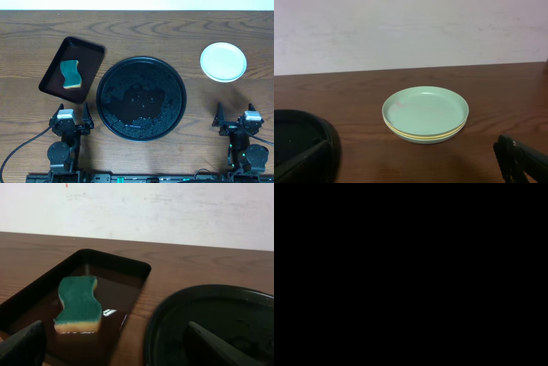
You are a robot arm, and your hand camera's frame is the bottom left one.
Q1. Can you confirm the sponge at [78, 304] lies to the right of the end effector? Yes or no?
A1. no

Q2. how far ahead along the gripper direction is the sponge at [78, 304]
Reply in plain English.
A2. The approach-axis offset between the TCP and the sponge at [78, 304] is 6.7 inches.

